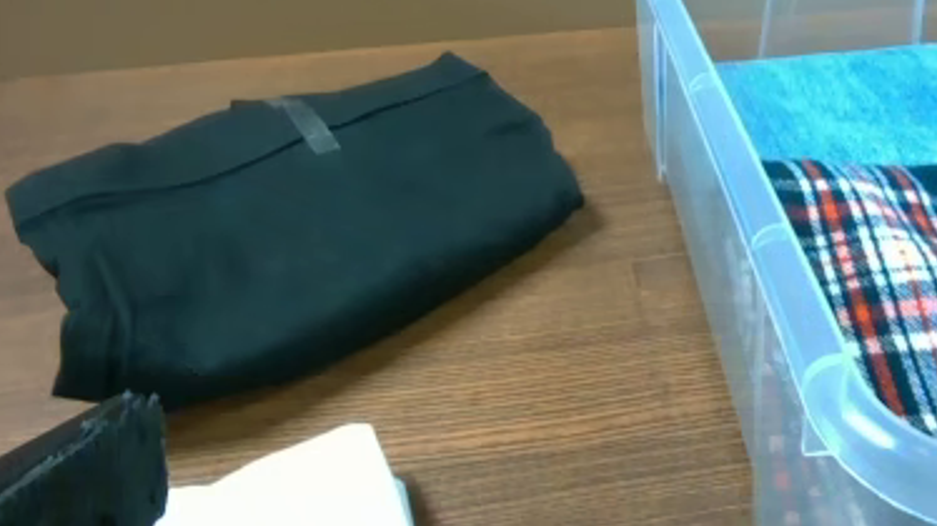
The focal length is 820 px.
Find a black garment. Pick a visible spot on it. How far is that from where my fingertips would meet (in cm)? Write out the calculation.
Where the fingertips would meet: pixel (556, 435), depth ≈ 9.5 cm
Black garment: pixel (246, 246), depth ≈ 34.4 cm
Ahead = object depth − fingertip depth = 34.4 − 9.5 = 24.9 cm
Right of the fingertips ≈ -13.4 cm
Down from the fingertips ≈ 0.8 cm
Total distance = √(ahead² + right² + down²) = √(24.9² + (-13.4)² + 0.8²) = 28.3 cm
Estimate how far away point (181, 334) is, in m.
0.30
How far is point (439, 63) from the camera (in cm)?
47.7
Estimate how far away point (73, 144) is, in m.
0.51
